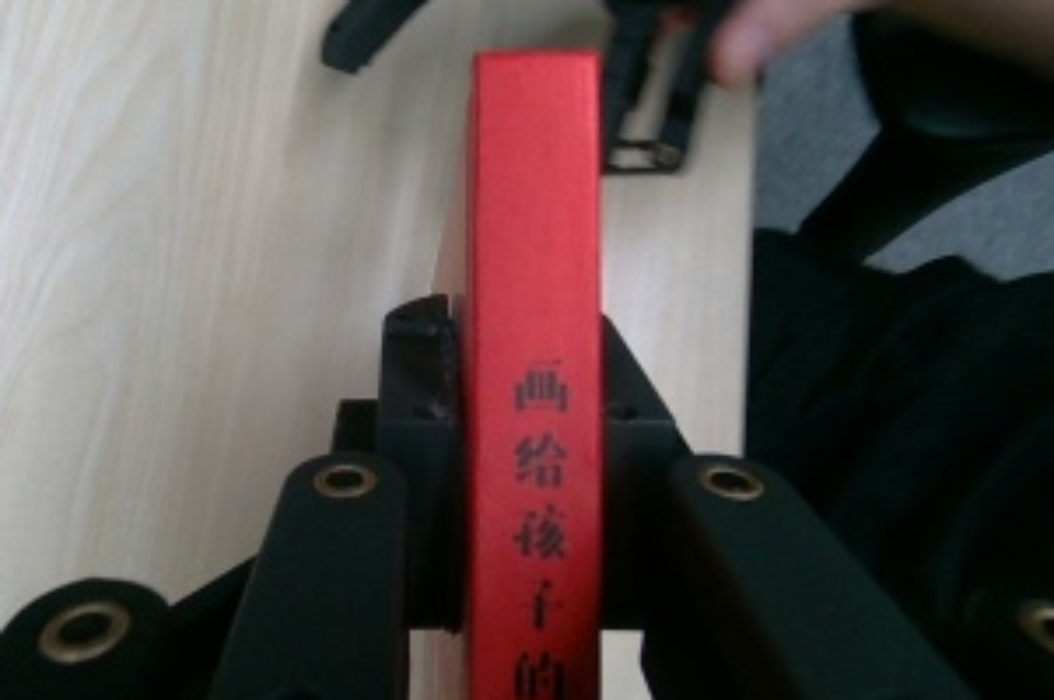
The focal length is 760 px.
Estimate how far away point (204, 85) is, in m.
0.289
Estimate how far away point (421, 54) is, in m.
0.303
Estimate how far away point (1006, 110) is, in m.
0.338
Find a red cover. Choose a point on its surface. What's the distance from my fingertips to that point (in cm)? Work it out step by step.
Where the fingertips would meet: at (488, 358), depth ≈ 11.4 cm
Red cover: at (534, 365), depth ≈ 7.3 cm
Forward = object depth − fingertip depth = 7.3 − 11.4 = -4.1 cm
Right of the fingertips ≈ 0.1 cm
Down from the fingertips ≈ -0.2 cm
Straight-line distance = √(forward² + right² + down²) = √((-4.1)² + 0.1² + (-0.2)²) = 4.1 cm
